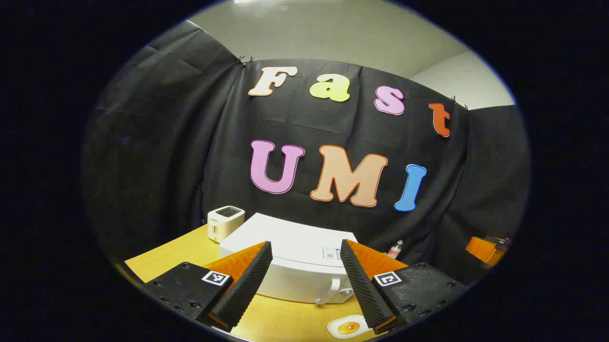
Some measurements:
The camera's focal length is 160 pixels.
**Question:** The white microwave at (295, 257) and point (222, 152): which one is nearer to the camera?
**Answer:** white microwave at (295, 257)

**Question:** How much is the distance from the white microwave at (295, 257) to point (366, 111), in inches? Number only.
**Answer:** 32

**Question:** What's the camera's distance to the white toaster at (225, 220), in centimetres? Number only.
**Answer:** 59

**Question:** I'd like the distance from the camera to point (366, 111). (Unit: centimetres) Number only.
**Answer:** 71

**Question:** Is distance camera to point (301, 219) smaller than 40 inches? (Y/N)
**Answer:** Y

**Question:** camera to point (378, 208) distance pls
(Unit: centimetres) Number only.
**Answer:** 70

